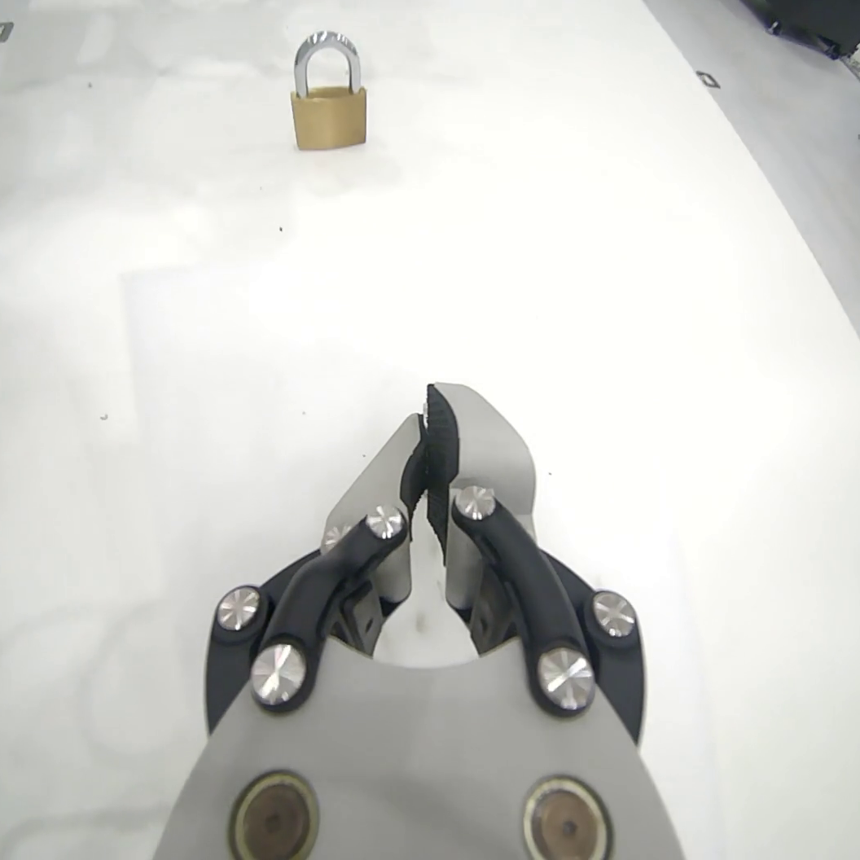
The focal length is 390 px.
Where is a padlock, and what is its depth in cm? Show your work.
Position in the image: (328, 112)
Endpoints: (294, 90), (366, 90)
Apparent span = 366 − 294 = 72 px
True span ≈ 4.3 cm
Depth = focal length × true span ÷ apparent span = 390 × 4.3 ÷ 72 = 23.3 cm
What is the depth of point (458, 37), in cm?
32.3
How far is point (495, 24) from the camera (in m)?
0.34
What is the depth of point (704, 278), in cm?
26.4
